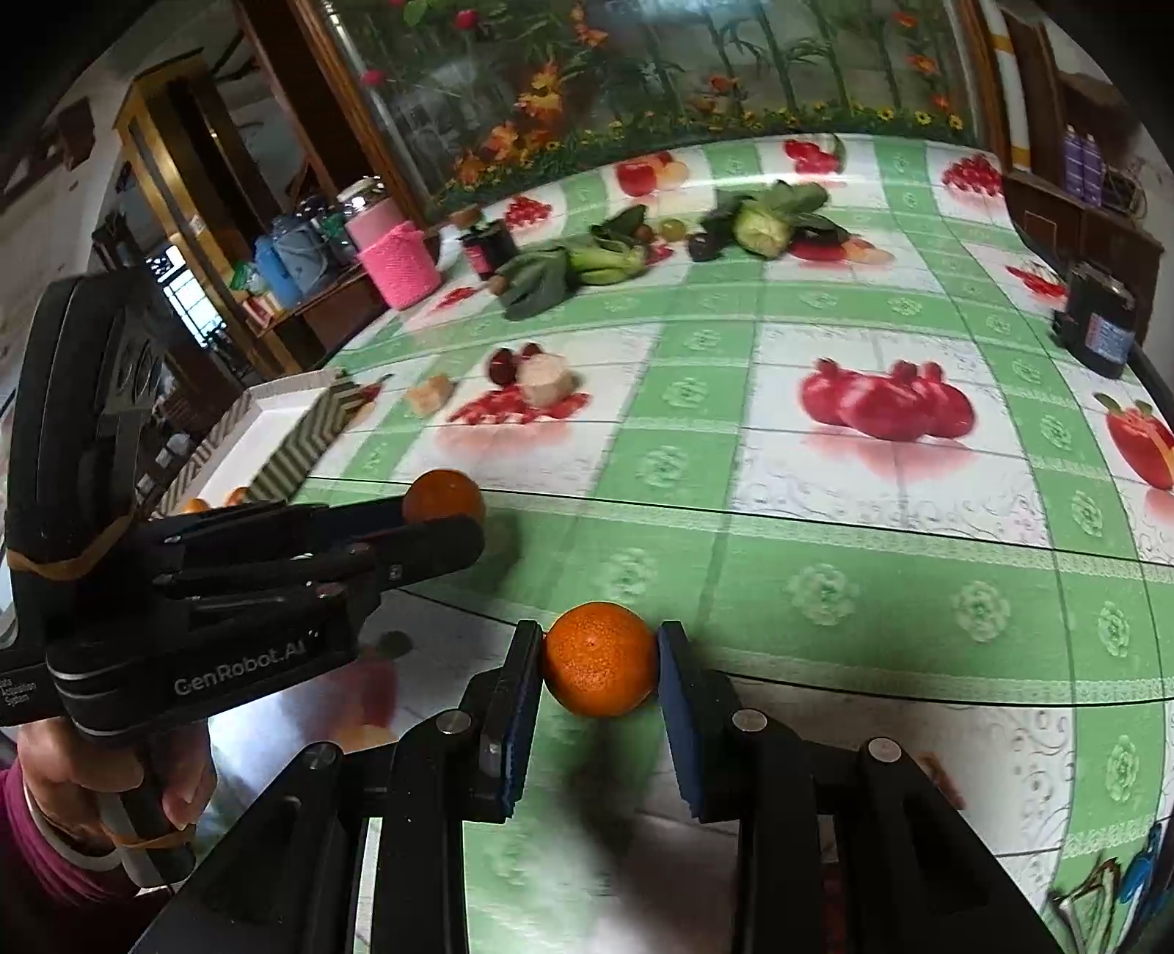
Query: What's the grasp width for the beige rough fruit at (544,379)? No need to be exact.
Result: ~3 cm
